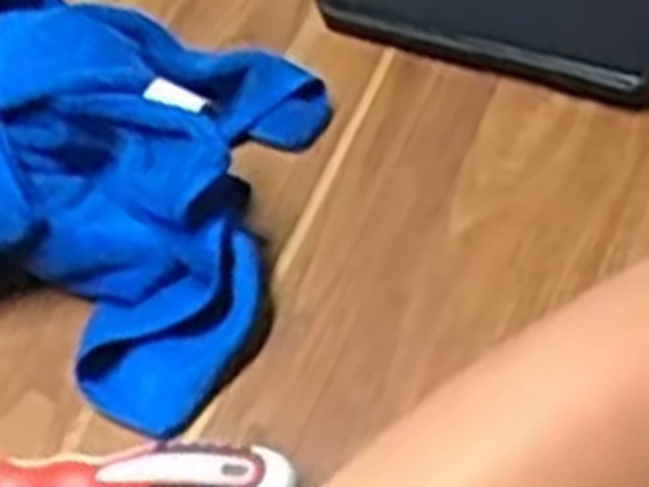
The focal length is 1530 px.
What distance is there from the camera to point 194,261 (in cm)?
61.6

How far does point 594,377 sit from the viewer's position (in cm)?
38.0

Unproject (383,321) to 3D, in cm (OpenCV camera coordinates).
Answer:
(2.4, 3.1, 61.8)

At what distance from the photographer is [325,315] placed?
623mm

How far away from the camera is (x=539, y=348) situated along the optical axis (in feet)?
1.29

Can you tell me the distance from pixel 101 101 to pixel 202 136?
48 millimetres

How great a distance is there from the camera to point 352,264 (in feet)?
2.09

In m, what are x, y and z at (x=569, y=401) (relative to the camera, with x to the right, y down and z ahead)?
(0.061, 0.039, 0.377)

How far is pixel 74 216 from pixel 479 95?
0.624ft

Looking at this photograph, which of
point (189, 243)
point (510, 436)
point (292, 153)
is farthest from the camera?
point (292, 153)

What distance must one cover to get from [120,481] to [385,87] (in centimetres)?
23.2

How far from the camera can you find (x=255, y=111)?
68.9 centimetres

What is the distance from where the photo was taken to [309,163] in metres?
0.68

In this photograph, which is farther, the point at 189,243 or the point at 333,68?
the point at 333,68

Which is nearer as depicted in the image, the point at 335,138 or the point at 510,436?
the point at 510,436

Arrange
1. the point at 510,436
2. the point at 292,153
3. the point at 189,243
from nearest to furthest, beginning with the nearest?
the point at 510,436, the point at 189,243, the point at 292,153

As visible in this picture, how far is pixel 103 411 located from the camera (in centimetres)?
60.5

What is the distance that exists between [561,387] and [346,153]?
0.31m

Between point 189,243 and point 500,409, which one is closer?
point 500,409

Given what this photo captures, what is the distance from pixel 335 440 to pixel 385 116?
17.0 centimetres

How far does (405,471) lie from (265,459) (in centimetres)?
17.9

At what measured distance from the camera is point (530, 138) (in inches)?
26.48

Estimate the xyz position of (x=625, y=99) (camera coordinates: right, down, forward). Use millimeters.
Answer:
(133, -63, 667)
